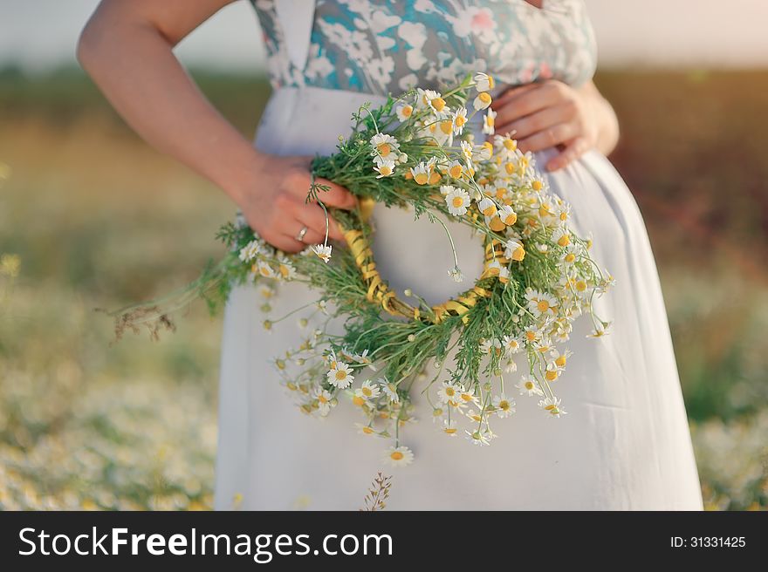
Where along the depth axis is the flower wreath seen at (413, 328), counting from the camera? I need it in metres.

Depth: 1.20 m.

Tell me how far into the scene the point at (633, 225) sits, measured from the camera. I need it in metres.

I'd say 1.30 m.

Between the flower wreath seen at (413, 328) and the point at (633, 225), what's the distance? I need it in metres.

approx 0.28 m

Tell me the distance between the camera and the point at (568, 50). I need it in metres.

Roughly 1.30 m from the viewpoint.

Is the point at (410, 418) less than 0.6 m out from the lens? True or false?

False.

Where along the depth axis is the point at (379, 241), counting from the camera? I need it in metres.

1.25 m, roughly.

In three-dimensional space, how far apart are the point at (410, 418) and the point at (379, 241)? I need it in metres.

They're about 0.18 m apart.

